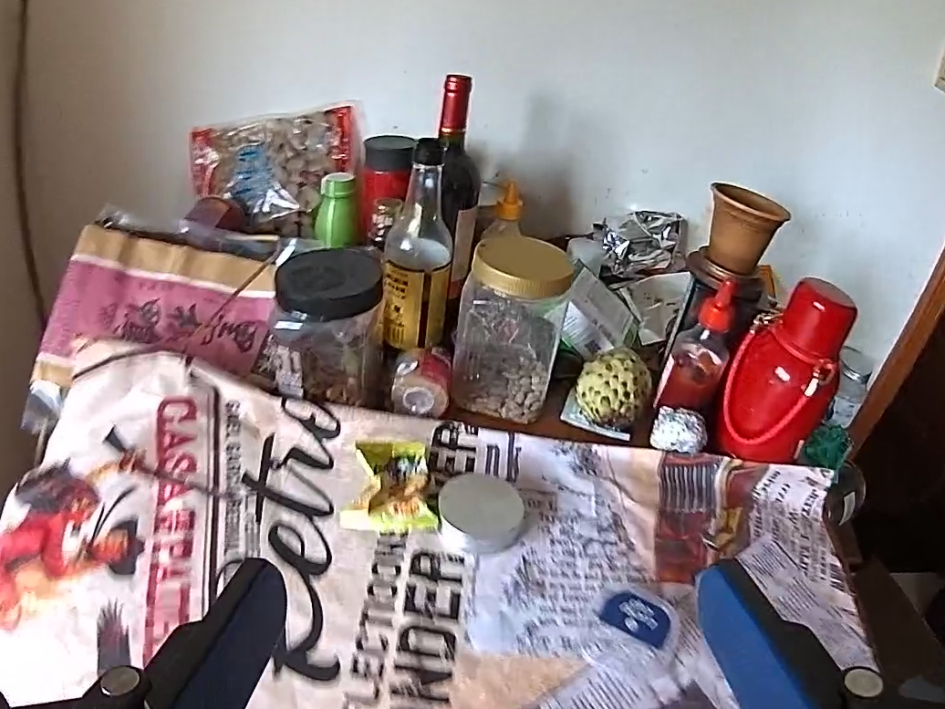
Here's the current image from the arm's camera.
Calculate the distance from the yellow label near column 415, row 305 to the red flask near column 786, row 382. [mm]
approximately 357 mm
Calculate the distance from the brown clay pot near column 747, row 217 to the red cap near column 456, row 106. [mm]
approximately 299 mm
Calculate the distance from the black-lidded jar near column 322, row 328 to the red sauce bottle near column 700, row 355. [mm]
approximately 342 mm
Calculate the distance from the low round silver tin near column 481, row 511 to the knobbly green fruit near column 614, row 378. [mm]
approximately 188 mm
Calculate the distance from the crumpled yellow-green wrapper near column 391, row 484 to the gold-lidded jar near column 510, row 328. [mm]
approximately 166 mm
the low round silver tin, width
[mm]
approximately 67 mm
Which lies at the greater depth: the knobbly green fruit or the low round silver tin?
the knobbly green fruit
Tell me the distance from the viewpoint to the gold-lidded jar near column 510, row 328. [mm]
approximately 482 mm
